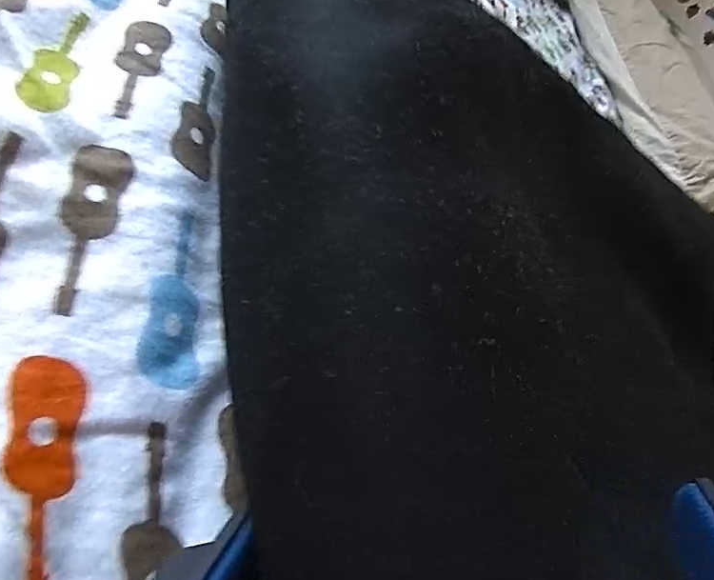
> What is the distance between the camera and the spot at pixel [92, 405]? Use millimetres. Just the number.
108
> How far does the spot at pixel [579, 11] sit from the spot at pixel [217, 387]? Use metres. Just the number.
0.789
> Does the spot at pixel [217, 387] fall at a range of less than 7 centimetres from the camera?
No.
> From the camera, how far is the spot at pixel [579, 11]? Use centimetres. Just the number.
71.5
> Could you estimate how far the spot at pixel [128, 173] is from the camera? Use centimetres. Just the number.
14.0
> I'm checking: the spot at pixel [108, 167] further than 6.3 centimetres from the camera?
Yes.
